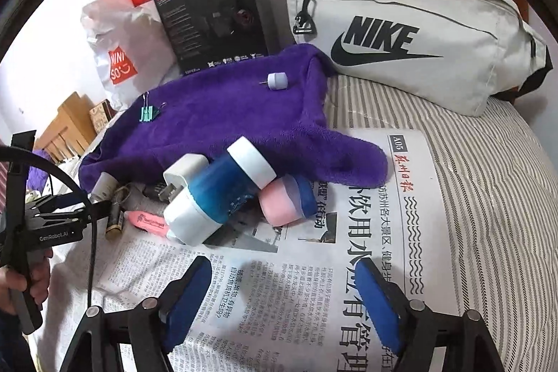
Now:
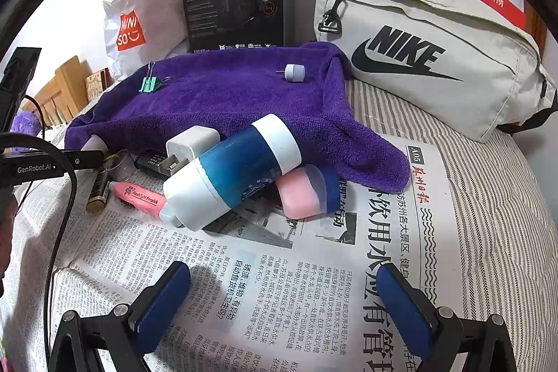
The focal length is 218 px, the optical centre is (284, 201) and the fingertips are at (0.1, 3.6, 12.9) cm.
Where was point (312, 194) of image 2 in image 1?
[288, 202]
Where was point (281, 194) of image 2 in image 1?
[262, 206]
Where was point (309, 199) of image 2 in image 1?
[286, 207]
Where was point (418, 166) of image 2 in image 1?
[401, 154]
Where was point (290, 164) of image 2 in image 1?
[265, 179]
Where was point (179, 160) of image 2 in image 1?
[176, 187]
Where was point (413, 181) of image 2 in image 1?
[396, 169]
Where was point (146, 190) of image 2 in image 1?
[154, 216]
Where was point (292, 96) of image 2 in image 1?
[277, 105]
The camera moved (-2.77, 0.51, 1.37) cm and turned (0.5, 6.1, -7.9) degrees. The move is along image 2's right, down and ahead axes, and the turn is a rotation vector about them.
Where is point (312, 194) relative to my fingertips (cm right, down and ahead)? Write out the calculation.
In image 1: (288, 202)
Lens distortion: small
With the camera's turn undone = (288, 202) rotated by (-0.5, -6.1, 7.9) degrees = (265, 203)
Shift in x = 265 - 312 = -47 px
Pixels from centre = 265 - 284 = -19 px
Depth = (focal length · move right - pixels from centre · move ahead) / shift = (218 · (-2.77) - (-19) · 1.37) / (-47) = (-603.86 - (-26.03)) / (-47) = -577.83 / (-47) = 12.3 cm
Right of the camera = (x - centre x) · depth / focal length = (312 - 284) · 12.3 / 218 = 1.6 cm
Down from the camera = (y - centre y) · depth / focal length = (194 - 201) · 12.3 / 218 = -0.4 cm
Offset = (right, down, depth) - fingertips = (1.6, -0.4, 12.3) - (0.1, 3.6, 12.9) = (1.5, -4.0, -0.6) cm
Is that point where the fingertips would close? no
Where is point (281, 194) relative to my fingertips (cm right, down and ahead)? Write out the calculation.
In image 1: (262, 206)
Lens distortion: small
With the camera's turn undone = (262, 206) rotated by (-0.5, -6.1, 7.9) degrees = (238, 203)
Shift in x = 238 - 281 = -43 px
Pixels from centre = 238 - 284 = -46 px
Depth = (focal length · move right - pixels from centre · move ahead) / shift = (218 · (-2.77) - (-46) · 1.37) / (-43) = (-603.86 - (-63.02)) / (-43) = -540.84 / (-43) = 12.6 cm
Right of the camera = (x - centre x) · depth / focal length = (281 - 284) · 12.6 / 218 = -0.2 cm
Down from the camera = (y - centre y) · depth / focal length = (194 - 201) · 12.6 / 218 = -0.4 cm
Offset = (right, down, depth) - fingertips = (-0.2, -0.4, 12.6) - (0.1, 3.6, 12.9) = (-0.3, -4.0, -0.3) cm
Is that point where the fingertips would close? no
